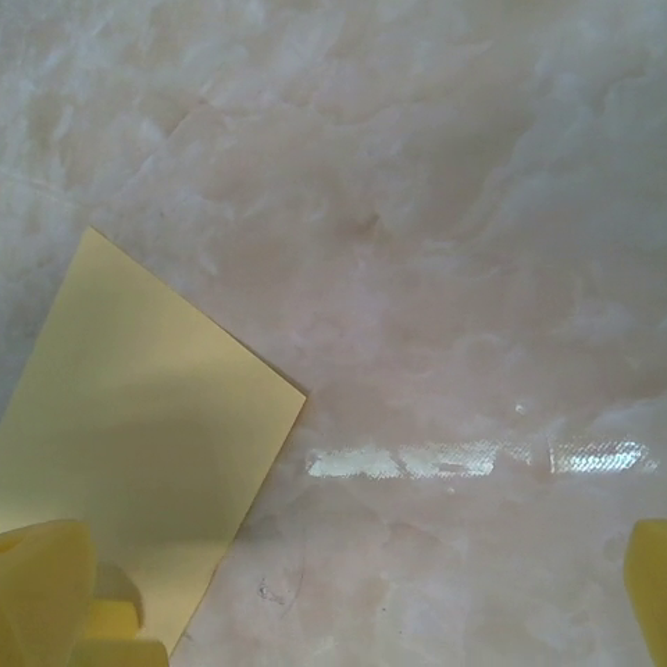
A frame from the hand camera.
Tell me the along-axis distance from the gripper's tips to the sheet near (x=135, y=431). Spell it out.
one hundred fifty millimetres
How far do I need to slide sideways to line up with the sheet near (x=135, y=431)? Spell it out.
left: one hundred seven millimetres
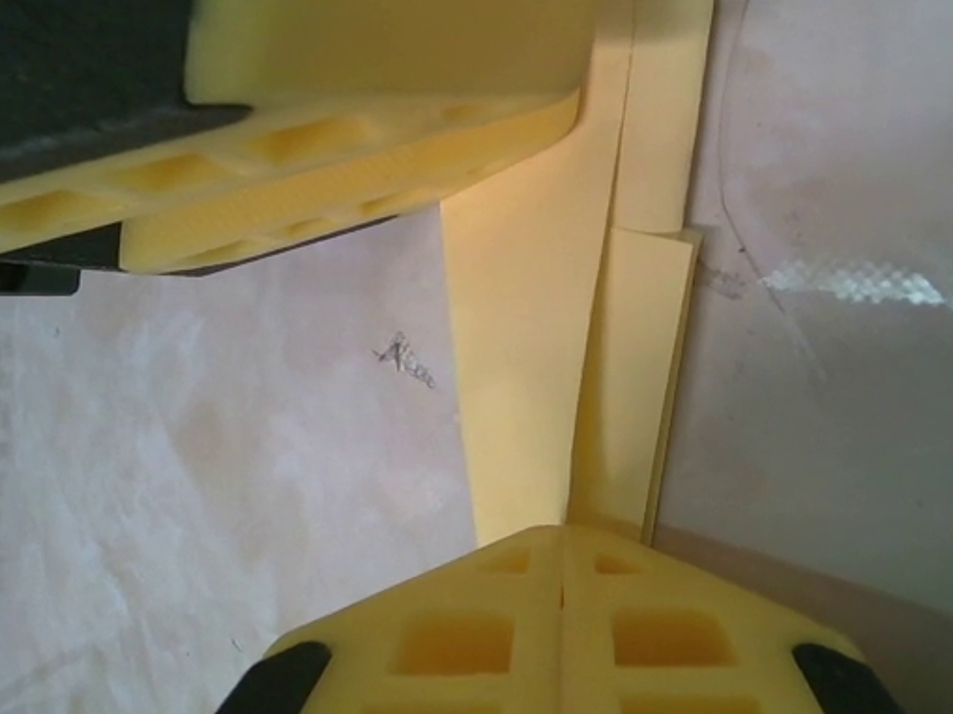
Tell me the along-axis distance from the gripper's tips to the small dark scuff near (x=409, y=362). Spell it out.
thirty-five millimetres
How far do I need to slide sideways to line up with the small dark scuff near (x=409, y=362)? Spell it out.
left: twenty-six millimetres
